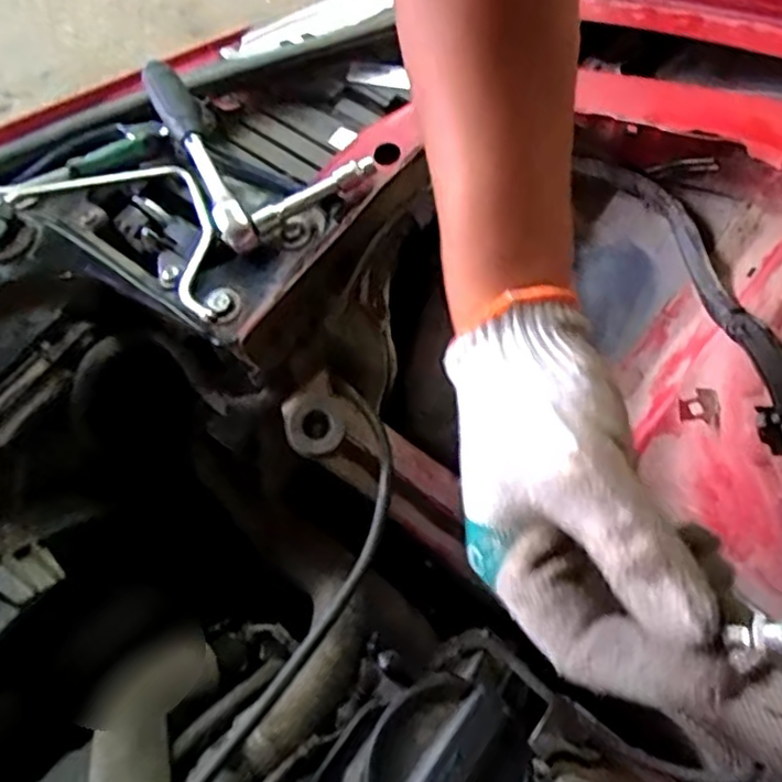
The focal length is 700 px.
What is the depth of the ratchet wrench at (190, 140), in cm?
51.8
